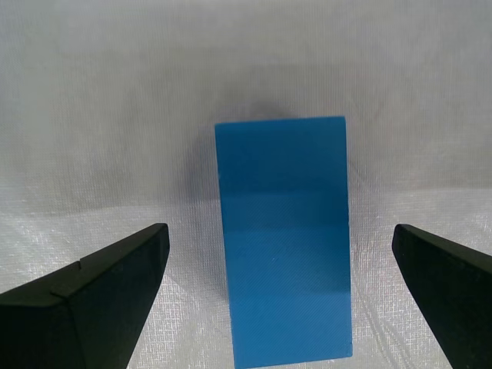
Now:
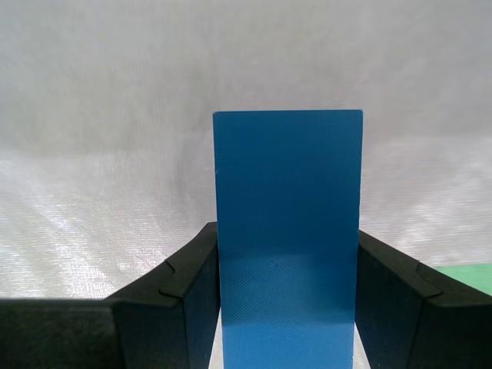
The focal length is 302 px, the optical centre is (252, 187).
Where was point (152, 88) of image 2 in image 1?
[158, 65]
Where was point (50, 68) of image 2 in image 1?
[24, 37]
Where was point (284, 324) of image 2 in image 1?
moved
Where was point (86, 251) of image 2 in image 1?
hidden
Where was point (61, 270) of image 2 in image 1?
hidden
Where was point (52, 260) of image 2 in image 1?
hidden
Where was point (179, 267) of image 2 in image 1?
on the gripper
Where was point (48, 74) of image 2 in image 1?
[22, 44]
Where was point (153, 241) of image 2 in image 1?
hidden
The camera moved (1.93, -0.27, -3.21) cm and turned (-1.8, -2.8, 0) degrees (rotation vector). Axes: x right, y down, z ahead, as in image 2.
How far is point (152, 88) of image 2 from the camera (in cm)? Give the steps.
Match in image 1: (158, 65)
Lens distortion: small
Corrected for the turn = (158, 65) rotated by (1.8, 2.8, 0) degrees = (173, 56)
Parallax in y = 56 − 88 = -32 px
Pixels from centre = 56 − 187 = -131 px
Depth = (focal length × move down − pixels from centre × move ahead) / parallax = (302 × (-0.27) − (-131) × (-3.21)) / (-32) = (-81.54 − 420.51) / (-32) = -502.05 / (-32) = 15.7 cm
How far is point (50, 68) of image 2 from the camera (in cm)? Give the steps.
Match in image 1: (24, 37)
Lens distortion: small
Corrected for the turn = (24, 37) rotated by (1.8, 2.8, 0) degrees = (43, 30)
Parallax in y = 30 − 68 = -38 px
Pixels from centre = 30 − 187 = -157 px
Depth = (focal length × move down − pixels from centre × move ahead) / parallax = (302 × (-0.27) − (-157) × (-3.21)) / (-38) = (-81.54 − 503.97) / (-38) = -585.51 / (-38) = 15.4 cm
